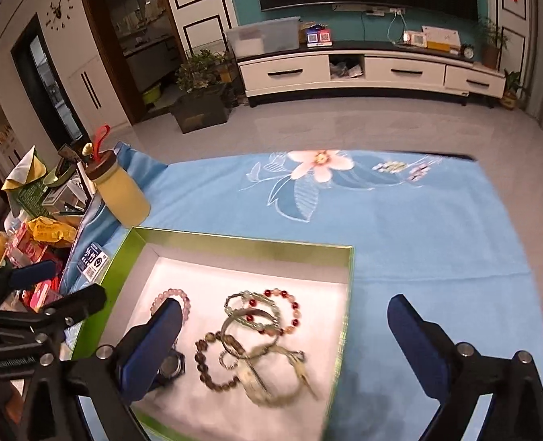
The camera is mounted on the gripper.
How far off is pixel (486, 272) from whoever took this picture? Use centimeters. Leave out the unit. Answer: 21.7
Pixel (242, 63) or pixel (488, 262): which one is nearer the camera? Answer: pixel (488, 262)
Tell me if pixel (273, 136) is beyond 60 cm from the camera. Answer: yes
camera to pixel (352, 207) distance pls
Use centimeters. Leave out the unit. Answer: 33.2
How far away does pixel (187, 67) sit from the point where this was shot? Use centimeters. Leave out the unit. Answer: 154.1
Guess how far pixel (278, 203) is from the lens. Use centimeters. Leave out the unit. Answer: 36.8
